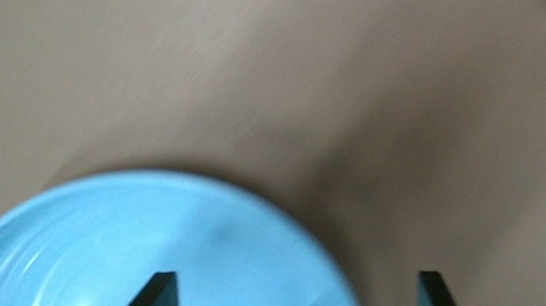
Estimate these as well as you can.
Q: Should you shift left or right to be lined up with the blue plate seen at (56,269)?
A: I'd say left.
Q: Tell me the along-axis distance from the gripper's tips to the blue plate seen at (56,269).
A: About 0.050 metres along the axis.
